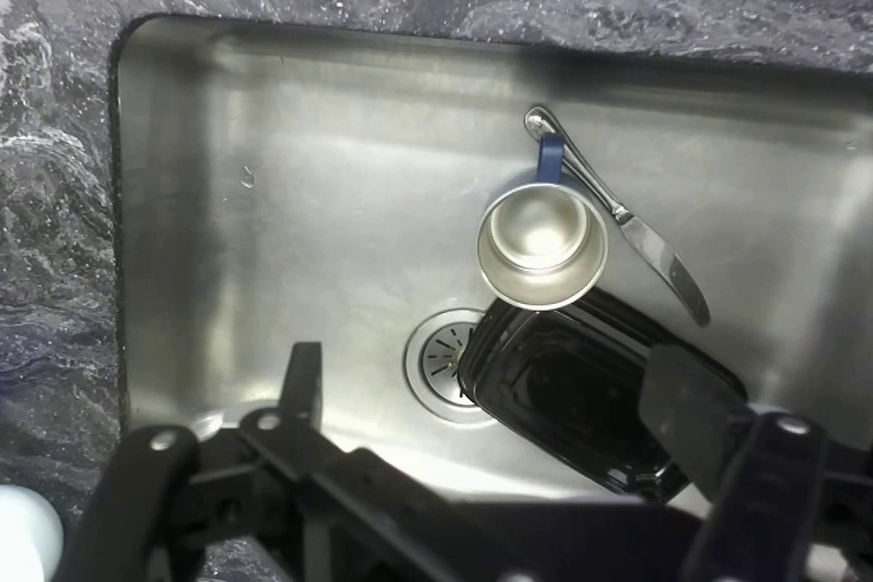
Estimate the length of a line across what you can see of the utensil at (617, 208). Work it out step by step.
True span ~ 22.1 cm
Opposite edges: (529, 110), (710, 313)
Apparent span = sqrt((710 - 529)**2 + (313 - 110)**2) = 272 px
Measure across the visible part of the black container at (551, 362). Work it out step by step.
True span ~ 13.9 cm
Opposite edges: (554, 455), (642, 313)
Apparent span = sqrt((642 - 554)**2 + (455 - 313)**2) = 167 px
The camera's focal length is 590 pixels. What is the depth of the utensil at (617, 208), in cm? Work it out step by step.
Distance = focal length * true span / apparent span = 590 * 22.1 / 272 = 47.9 cm
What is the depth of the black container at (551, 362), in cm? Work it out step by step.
Distance = focal length * true span / apparent span = 590 * 13.9 / 167 = 49.1 cm
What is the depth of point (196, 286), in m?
0.575
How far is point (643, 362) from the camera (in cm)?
46.4
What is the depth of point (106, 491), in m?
0.094
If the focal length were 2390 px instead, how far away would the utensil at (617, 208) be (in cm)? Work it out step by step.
Distance = focal length * true span / apparent span = 2390 * 22.1 / 272 = 194.2 cm
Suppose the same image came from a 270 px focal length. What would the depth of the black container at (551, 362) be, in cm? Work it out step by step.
Distance = focal length * true span / apparent span = 270 * 13.9 / 167 = 22.5 cm
